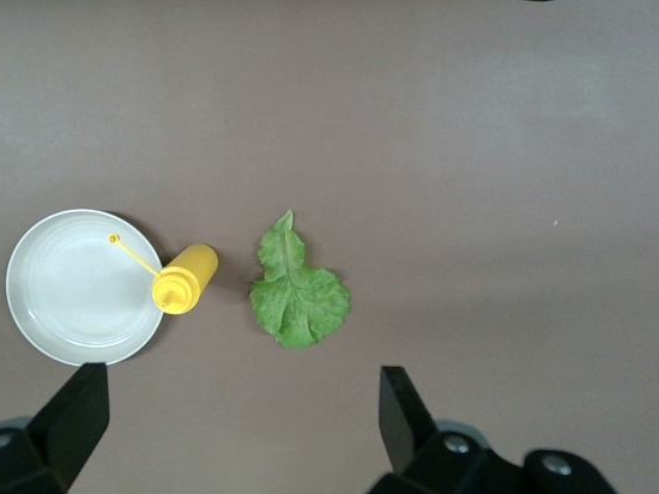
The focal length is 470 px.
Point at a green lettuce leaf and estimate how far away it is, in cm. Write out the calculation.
Location: (300, 294)
Edge pixels: (259, 245), (324, 336)
Size in the image = √((324 − 259)² + (336 − 245)²) = 112 px
Physical size ≈ 14.3 cm
Depth = focal length × physical size / size in the image = 470 × 14.3 / 112 = 60.0 cm
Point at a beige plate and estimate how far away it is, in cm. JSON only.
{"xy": [78, 291], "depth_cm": 58.6}
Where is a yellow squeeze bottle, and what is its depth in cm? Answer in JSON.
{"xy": [182, 279], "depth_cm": 43.7}
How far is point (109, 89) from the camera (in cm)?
56.8
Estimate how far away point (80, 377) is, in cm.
13.6
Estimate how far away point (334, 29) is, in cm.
55.9
